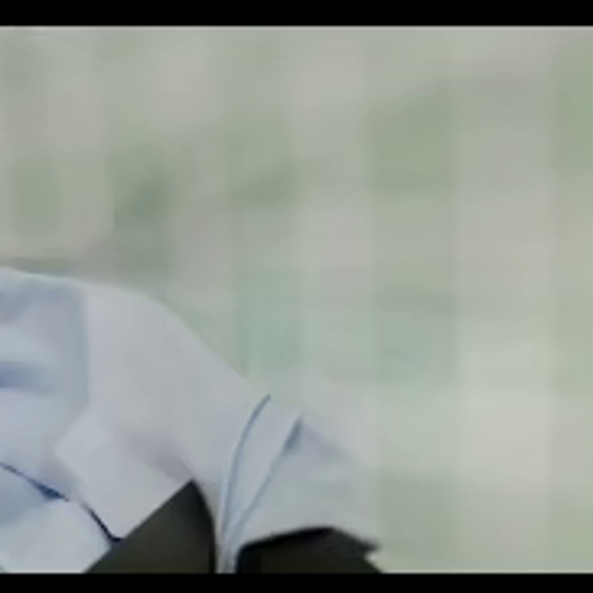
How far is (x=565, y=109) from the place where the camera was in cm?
34.0

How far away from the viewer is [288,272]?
39.4cm

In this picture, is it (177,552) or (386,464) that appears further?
(386,464)

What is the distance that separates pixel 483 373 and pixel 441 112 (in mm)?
122

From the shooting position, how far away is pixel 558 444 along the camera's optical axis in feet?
1.13

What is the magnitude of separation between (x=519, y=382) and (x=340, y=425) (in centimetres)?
9.0

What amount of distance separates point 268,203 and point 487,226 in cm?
11.0

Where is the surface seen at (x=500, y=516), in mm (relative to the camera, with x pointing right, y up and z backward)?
(96, -104, -359)

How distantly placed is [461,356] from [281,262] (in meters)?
0.10

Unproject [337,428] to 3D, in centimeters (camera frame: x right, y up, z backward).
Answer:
(2.1, -6.8, -38.5)

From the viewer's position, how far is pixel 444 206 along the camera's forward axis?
1.187 feet

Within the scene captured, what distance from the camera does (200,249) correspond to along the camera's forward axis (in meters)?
0.41

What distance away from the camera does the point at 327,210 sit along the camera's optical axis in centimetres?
38.3

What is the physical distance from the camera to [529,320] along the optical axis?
34.9cm

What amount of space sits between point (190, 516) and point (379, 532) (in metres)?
0.24

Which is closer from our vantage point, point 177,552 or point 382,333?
point 177,552

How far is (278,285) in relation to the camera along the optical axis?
0.40 m

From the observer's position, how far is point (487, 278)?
0.36 meters

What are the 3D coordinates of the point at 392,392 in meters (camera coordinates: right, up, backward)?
(0.047, -0.048, -0.375)

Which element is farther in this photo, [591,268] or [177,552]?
[591,268]
